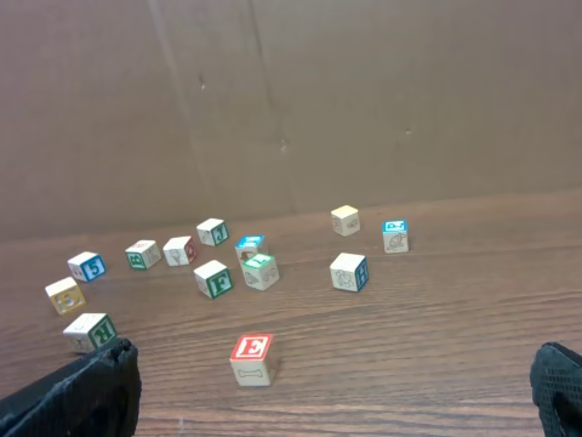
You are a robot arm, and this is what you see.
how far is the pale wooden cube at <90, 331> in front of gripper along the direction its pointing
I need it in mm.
233 mm
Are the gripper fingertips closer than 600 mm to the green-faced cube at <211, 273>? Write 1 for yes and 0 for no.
1
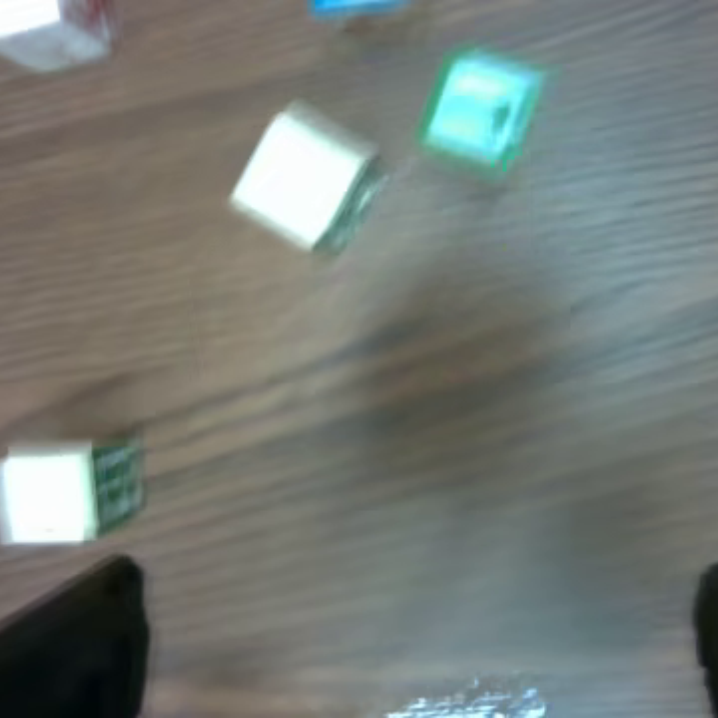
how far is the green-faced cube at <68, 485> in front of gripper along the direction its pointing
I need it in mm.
101 mm
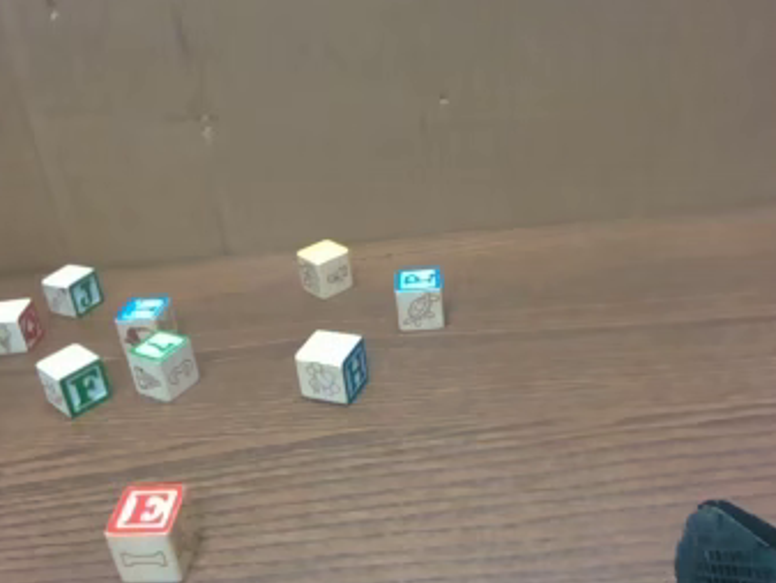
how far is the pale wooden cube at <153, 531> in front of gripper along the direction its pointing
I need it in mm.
174 mm
